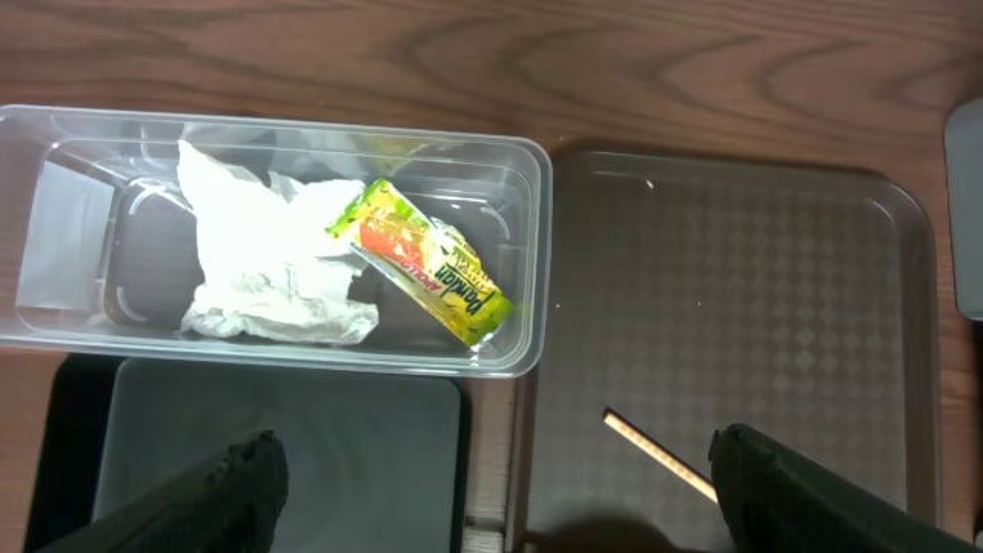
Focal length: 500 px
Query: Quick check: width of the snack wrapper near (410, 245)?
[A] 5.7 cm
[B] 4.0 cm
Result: [A]
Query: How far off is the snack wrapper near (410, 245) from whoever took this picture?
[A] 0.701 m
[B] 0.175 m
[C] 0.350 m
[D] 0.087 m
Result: [C]
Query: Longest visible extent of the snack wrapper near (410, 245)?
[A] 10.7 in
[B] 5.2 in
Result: [B]
